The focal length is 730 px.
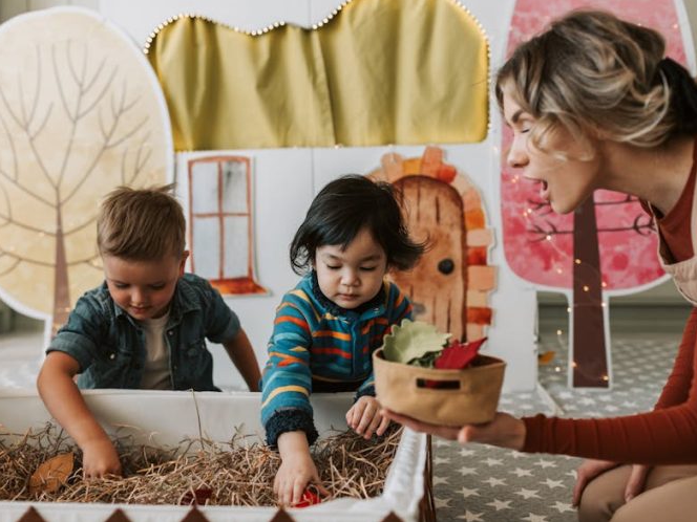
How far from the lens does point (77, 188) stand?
235 cm

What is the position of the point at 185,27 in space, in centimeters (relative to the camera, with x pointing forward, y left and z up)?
(225, 50, 72)

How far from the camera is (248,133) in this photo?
2282 millimetres

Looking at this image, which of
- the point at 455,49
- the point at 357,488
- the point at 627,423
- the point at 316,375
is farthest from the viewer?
the point at 455,49

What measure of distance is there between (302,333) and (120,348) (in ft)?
1.48

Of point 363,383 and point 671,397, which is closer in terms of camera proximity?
point 671,397

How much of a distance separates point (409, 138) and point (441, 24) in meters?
0.34

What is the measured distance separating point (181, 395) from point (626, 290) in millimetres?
1424

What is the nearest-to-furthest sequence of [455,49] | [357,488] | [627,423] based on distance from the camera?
[627,423] < [357,488] < [455,49]

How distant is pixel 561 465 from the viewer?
162 centimetres

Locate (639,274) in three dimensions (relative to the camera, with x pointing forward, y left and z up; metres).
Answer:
(2.17, -0.86, -0.04)

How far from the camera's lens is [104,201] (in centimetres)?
144

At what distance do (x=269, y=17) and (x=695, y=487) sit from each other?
1769mm

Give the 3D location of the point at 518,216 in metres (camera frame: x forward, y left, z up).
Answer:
(2.18, -0.50, 0.13)

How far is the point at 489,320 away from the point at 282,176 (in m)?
0.76

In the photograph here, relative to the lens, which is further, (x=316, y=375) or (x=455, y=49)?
(x=455, y=49)

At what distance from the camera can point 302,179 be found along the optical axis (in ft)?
7.30

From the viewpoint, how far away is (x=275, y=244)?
2257 mm

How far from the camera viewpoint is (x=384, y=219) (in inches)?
48.1

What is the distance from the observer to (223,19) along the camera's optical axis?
88.0 inches

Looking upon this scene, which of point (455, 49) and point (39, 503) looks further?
point (455, 49)

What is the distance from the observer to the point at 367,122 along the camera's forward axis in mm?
2233

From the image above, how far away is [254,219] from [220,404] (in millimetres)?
1008
